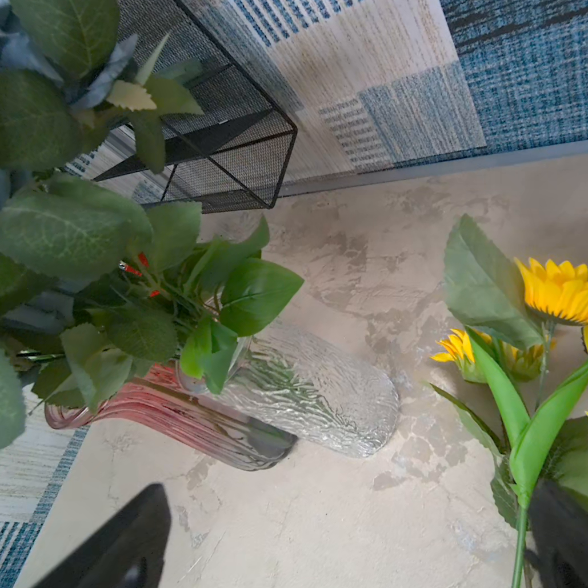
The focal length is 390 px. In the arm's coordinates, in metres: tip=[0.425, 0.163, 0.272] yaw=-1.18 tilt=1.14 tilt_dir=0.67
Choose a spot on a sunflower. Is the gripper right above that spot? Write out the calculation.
Sunflower: pixel (563, 296)
Going straight down, the gripper lands at: (536, 554)
Error right in the image ≈ 0.066 m
Error up in the image ≈ 0.134 m
Image right, in the arm's axes = (cos(yaw), sin(yaw)) = (cos(-1.18), sin(-1.18)) = (0.381, -0.925)
Image up, in the arm's axes = (-sin(yaw), cos(yaw)) = (0.925, 0.381)
Move = error right * image right + error up * image up = 0.066 * (0.381, -0.925) + 0.134 * (0.925, 0.381) = (0.149, -0.010) m
Goal = tip + move = (0.425, 0.163) + (0.149, -0.010) = (0.574, 0.153) m
Distance to move = sqrt(0.149^2 + (-0.010)^2) = 0.149 m
Lined up (within 0.02 m)? 0.149 >= 0.02, so no
